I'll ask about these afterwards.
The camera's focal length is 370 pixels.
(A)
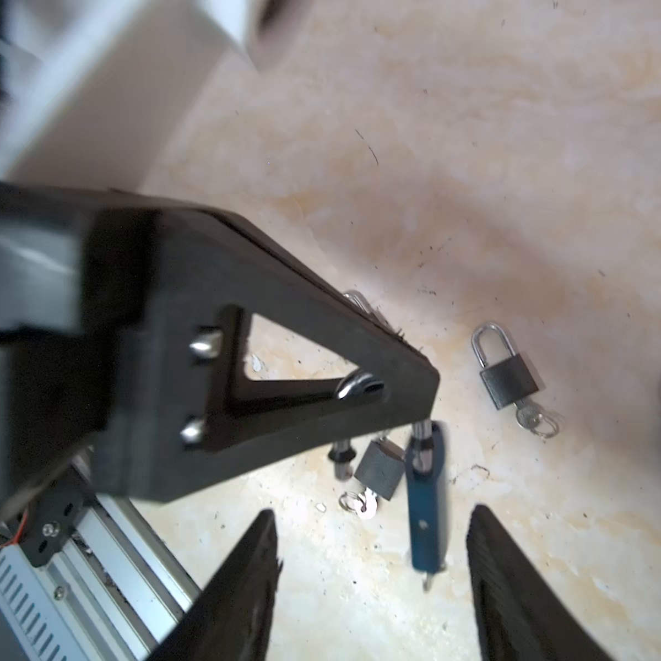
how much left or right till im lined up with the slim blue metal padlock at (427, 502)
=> right 0.019 meters
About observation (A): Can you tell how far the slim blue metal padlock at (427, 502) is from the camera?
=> approximately 0.115 meters
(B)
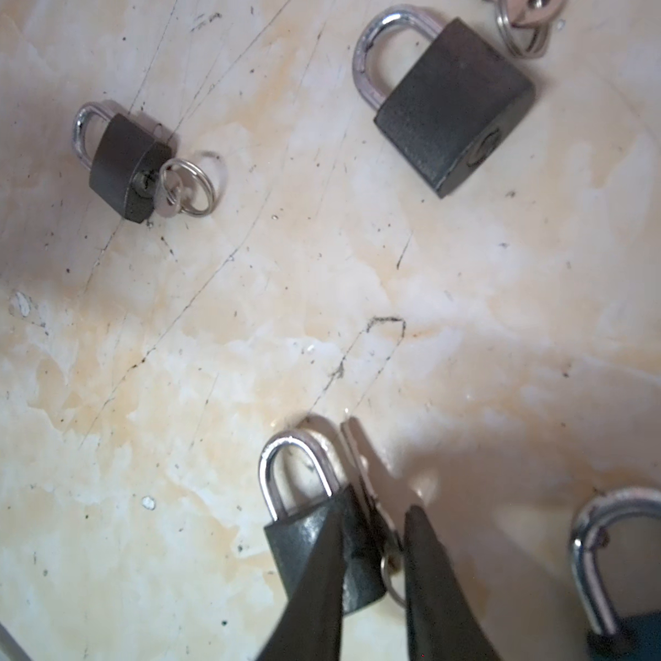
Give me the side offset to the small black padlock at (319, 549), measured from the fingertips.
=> left 0.010 meters
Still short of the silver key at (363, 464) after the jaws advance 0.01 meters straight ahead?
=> yes
